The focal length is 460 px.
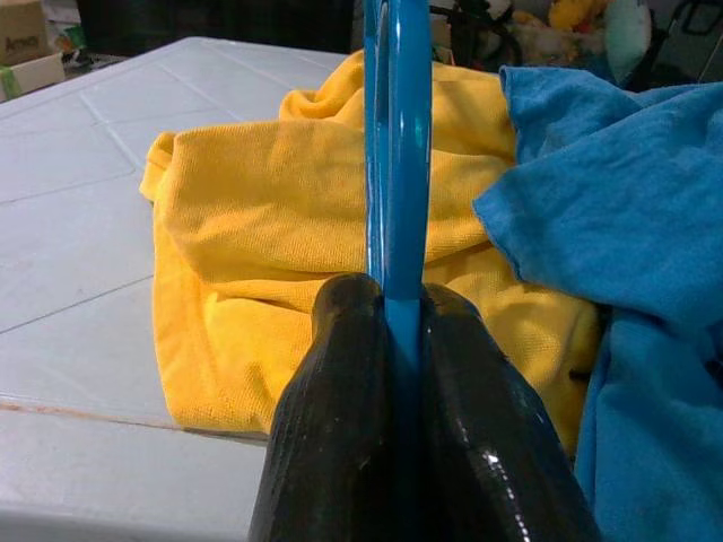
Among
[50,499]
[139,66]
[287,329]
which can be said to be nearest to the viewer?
[50,499]

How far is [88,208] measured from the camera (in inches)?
10.21

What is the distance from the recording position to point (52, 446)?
0.456 ft

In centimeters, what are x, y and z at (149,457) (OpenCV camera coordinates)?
(-6.5, 5.8, 14.0)

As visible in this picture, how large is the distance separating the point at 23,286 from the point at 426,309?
196 millimetres

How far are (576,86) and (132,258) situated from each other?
0.710 feet

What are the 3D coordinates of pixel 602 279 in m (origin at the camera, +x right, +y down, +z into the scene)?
(0.082, 0.003, 0.157)

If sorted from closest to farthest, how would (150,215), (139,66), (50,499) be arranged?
(50,499) → (150,215) → (139,66)

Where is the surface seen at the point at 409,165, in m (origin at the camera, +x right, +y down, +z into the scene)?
(0.008, -0.017, 0.077)

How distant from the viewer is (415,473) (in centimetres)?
6.9

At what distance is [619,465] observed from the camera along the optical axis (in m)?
0.14

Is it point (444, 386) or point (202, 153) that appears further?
point (202, 153)

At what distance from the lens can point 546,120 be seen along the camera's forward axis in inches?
7.67

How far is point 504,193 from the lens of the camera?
0.18 metres

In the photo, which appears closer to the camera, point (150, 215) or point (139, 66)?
point (150, 215)

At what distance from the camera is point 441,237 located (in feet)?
0.59

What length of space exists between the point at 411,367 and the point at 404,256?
0.02 m

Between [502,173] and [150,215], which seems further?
[150,215]

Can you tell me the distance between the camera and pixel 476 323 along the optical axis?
76mm

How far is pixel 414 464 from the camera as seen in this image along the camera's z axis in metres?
0.07

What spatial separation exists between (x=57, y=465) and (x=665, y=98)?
0.26 m

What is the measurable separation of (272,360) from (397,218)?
0.326ft

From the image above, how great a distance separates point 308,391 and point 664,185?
0.15 metres
